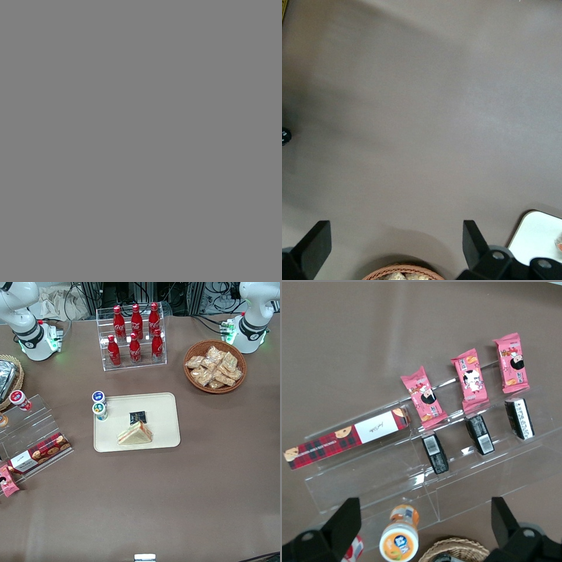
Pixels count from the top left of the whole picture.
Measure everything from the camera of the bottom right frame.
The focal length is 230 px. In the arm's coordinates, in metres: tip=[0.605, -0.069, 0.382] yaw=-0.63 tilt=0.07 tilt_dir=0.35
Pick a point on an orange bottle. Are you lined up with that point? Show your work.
Orange bottle: pixel (399, 538)
Spot straight below the gripper: (431, 442)
Error right in the image ≈ -0.049 m
Error up in the image ≈ -0.123 m
Image right, in the arm's axes = (cos(yaw), sin(yaw)) = (cos(-0.63), sin(-0.63)) = (0.808, -0.589)
Image up, in the arm's axes = (-sin(yaw), cos(yaw)) = (0.589, 0.808)
Move = error right × image right + error up × image up = -0.049 × (0.808, -0.589) + (-0.123) × (0.589, 0.808) = (-0.112, -0.071) m
New position = tip + move = (0.605, -0.069) + (-0.112, -0.071) = (0.493, -0.140) m
Length of the move = √((-0.112)² + (-0.071)²) = 0.133 m
Lined up (within 0.02 m)? 0.133 ≥ 0.02, so no
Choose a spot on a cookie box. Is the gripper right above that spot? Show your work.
Cookie box: pixel (347, 438)
Spot straight below the gripper: (431, 442)
Error right in the image ≈ -0.161 m
Error up in the image ≈ 0.009 m
Image right, in the arm's axes = (cos(yaw), sin(yaw)) = (cos(-0.63), sin(-0.63)) = (0.808, -0.589)
Image up, in the arm's axes = (-sin(yaw), cos(yaw)) = (0.589, 0.808)
Move = error right × image right + error up × image up = -0.161 × (0.808, -0.589) + 0.009 × (0.589, 0.808) = (-0.125, 0.102) m
New position = tip + move = (0.605, -0.069) + (-0.125, 0.102) = (0.480, 0.033) m
Length of the move = √((-0.125)² + 0.102²) = 0.161 m
Lined up (within 0.02 m)? 0.161 ≥ 0.02, so no
